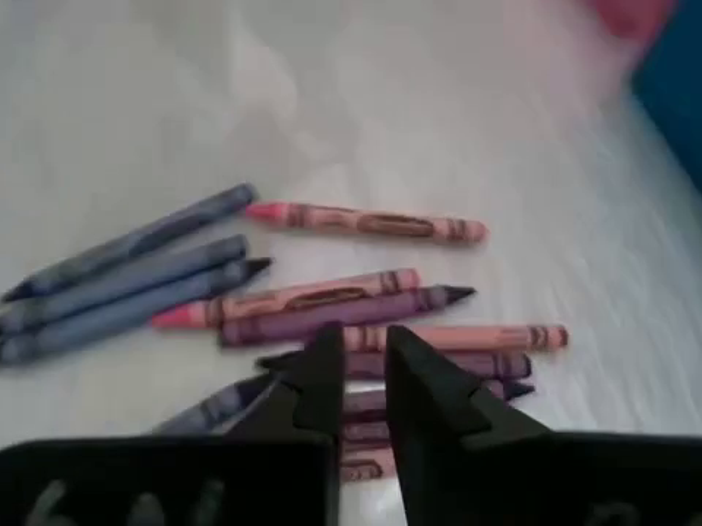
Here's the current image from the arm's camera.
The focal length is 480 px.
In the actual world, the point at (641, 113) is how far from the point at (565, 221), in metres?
0.085
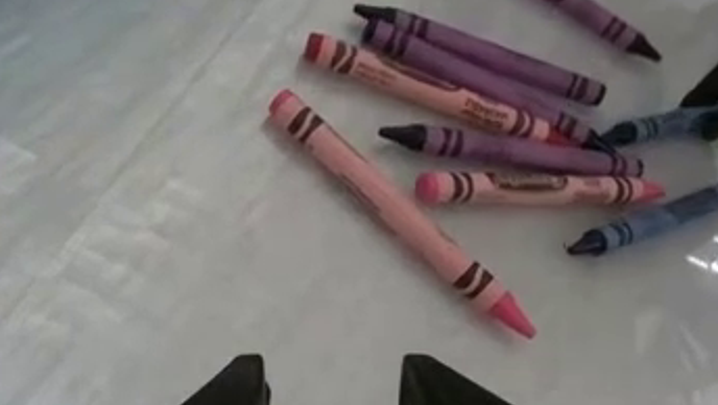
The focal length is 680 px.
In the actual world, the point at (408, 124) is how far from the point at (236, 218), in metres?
0.069
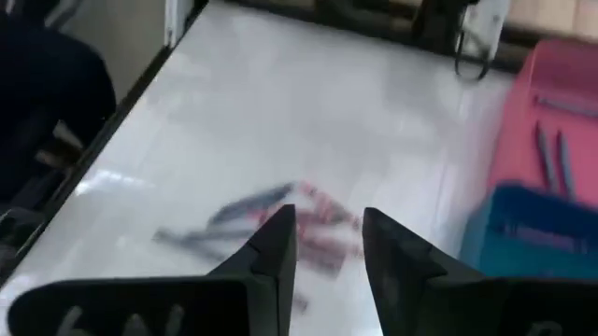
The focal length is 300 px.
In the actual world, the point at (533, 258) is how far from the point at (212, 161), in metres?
0.382
